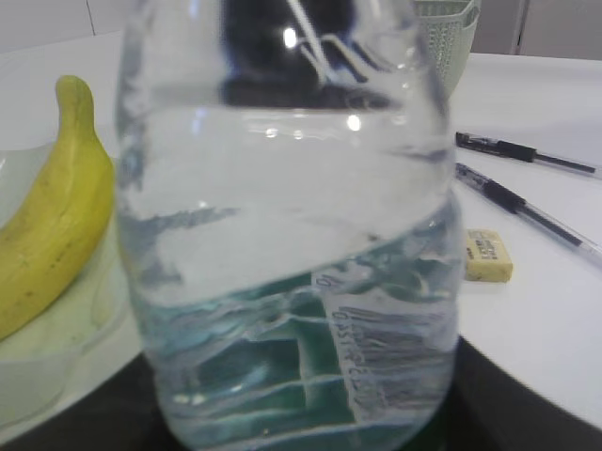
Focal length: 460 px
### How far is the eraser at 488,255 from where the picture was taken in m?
Roughly 0.242 metres from the viewpoint.

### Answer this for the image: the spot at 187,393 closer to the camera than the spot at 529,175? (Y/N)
Y.

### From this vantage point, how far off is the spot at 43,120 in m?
I'd estimate 0.458 metres.

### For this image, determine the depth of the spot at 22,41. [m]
Approximately 0.797 metres.

